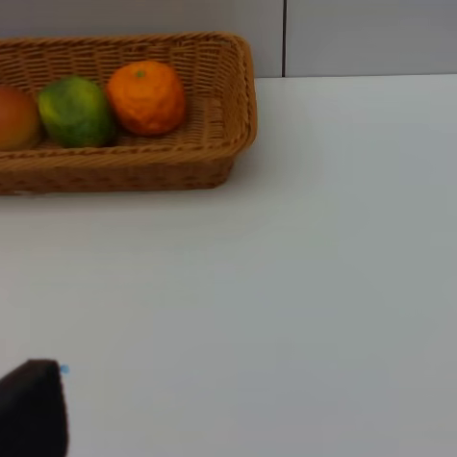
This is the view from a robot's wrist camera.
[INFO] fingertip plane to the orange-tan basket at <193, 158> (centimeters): 36
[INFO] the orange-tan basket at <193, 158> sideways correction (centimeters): 6 left
